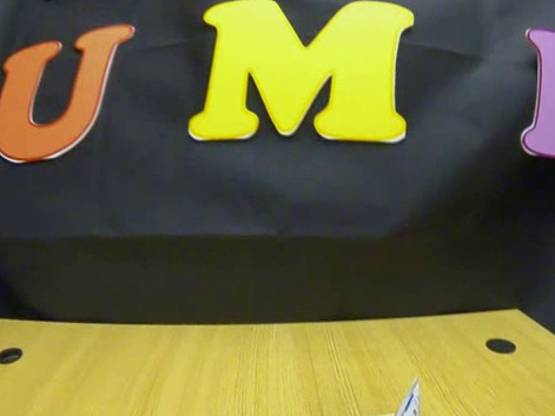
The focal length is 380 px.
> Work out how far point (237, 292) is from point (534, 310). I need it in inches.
20.0 inches
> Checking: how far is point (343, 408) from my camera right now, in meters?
0.380 meters
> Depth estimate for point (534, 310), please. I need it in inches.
20.5 inches
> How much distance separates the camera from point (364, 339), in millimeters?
508 millimeters
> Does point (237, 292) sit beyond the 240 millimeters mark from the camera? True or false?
true
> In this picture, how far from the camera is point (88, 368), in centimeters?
47.2 centimeters
